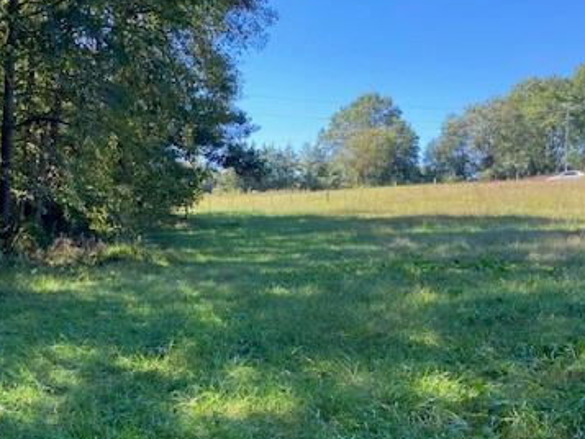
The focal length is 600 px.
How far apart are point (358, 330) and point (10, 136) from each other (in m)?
7.99

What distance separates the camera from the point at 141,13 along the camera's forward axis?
34.8 ft

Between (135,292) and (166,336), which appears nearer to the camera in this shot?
(166,336)

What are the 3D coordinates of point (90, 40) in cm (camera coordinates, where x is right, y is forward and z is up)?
(-320, 952, 283)

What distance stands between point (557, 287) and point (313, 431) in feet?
14.4

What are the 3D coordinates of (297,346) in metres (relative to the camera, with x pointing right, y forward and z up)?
(0.03, 4.55, -0.97)

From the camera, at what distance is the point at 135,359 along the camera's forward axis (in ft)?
14.1

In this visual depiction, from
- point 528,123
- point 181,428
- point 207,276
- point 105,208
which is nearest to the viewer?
point 181,428

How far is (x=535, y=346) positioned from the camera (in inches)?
173

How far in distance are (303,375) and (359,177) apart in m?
68.9

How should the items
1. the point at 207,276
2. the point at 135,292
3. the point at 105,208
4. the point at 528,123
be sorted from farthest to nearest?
the point at 528,123
the point at 105,208
the point at 207,276
the point at 135,292

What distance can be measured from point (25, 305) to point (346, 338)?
3.62 meters

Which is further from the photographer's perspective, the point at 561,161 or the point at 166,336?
the point at 561,161

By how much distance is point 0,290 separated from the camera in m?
7.06

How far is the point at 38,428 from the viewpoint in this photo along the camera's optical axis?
3.00 meters

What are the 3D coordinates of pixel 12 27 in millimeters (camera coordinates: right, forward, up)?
(-4313, 9191, 2951)

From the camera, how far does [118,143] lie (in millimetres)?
11489

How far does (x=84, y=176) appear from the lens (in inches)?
423

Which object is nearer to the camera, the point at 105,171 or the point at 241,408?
the point at 241,408

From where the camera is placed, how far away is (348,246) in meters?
11.9

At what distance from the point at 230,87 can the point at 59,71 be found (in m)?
7.49

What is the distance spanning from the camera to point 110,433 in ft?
9.66

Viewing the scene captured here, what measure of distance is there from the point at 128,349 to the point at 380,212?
1786 centimetres
